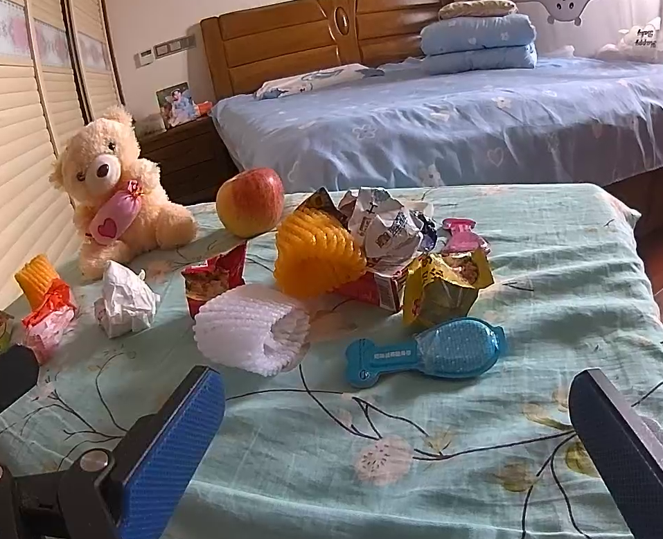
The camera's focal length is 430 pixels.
Tell me if the surface at [125, 215] is nearer to the camera than 0.23 metres.
No.
Tell me if the surface at [533, 244] is nearer to the camera than 0.2 metres.
No.
Tell me if the surface at [173, 169] is nearer to the camera than 1.7 metres.
No.
Tell me if the surface at [294, 69] is nearer to the camera than 1.9 metres.
No.
Tell me if the surface at [630, 70] is nearer to the camera than 2 metres.
Yes.
Tell me if the surface at [154, 154] is nearer to the camera than 1.2 metres.
No.
What is the depth value of the surface at [530, 258]?
0.35 metres.
Could you tell me how far apart the surface at [630, 70] and the surface at [530, 258] really are?
1.52 metres.
